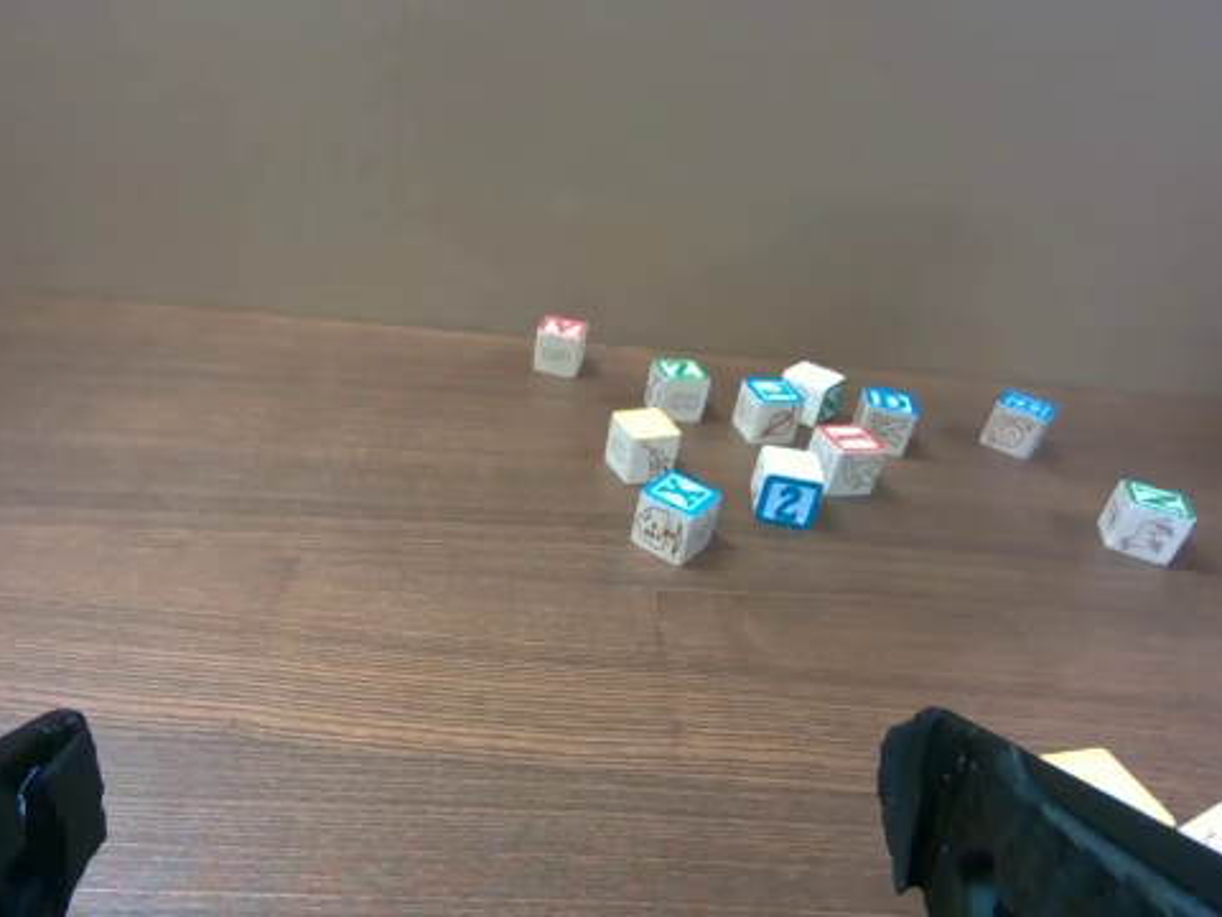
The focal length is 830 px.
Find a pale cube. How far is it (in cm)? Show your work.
Location: (1146, 523)
Edges: (1135, 556), (1158, 486)
Span in the image = √((1158 - 1135)² + (556 - 486)²) = 74 px
Actual span ≈ 4.0 cm
Depth = focal length · actual span / span in the image = 830 · 4.0 / 74 = 44.9 cm
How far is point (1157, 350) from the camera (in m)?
0.622
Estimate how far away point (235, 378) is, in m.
0.519
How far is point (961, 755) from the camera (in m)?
0.085
